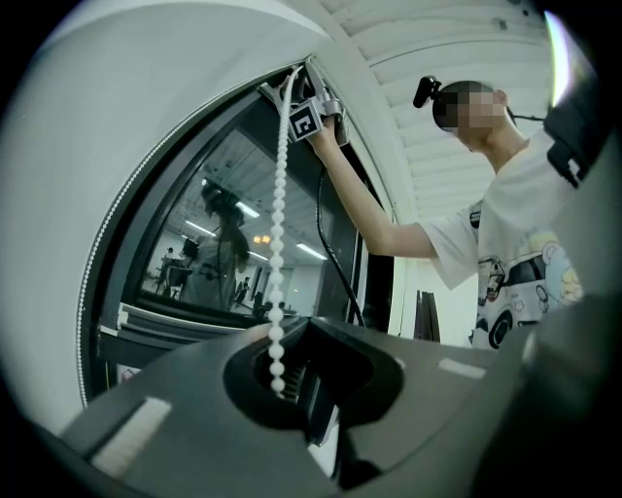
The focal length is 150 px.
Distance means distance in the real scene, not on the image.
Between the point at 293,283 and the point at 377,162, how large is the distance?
125.0cm

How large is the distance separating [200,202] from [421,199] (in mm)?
2357

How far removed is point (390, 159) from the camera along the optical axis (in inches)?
41.57

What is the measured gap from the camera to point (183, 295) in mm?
242

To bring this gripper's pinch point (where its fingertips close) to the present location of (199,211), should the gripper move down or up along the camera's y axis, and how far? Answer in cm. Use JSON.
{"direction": "up", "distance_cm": 13.7}

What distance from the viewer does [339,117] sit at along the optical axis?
0.230m

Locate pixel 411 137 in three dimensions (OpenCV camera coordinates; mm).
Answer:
(1001, -1079, 1056)

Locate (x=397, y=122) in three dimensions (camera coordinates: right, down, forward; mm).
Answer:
(805, -1154, 975)

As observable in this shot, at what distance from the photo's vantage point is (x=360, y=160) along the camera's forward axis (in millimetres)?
836

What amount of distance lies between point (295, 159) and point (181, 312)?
2.024 ft

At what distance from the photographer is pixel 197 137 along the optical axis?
230 millimetres

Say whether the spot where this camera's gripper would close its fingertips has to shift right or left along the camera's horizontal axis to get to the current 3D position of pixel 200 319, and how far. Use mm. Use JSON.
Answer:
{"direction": "left", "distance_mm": 241}

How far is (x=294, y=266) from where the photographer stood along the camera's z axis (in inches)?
20.49

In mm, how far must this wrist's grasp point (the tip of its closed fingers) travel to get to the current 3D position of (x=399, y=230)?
273

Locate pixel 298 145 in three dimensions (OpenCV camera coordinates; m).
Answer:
(-0.043, -0.432, 0.543)

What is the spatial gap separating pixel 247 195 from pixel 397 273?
1.753m

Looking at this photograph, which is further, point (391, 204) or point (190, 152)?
point (391, 204)

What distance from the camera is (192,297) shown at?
257 millimetres

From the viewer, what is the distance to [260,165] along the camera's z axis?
16.76 inches

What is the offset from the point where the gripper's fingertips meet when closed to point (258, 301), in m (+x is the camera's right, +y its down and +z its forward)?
(-0.148, 0.093, 0.268)

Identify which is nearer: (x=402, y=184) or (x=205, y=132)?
(x=205, y=132)

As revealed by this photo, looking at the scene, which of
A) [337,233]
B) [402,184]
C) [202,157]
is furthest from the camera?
[402,184]

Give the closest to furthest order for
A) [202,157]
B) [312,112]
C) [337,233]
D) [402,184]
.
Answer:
[312,112] → [202,157] → [337,233] → [402,184]

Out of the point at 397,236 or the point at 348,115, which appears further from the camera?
the point at 348,115

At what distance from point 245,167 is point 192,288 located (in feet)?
1.159

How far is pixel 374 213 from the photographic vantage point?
283mm

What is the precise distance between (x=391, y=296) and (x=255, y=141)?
59.84 inches
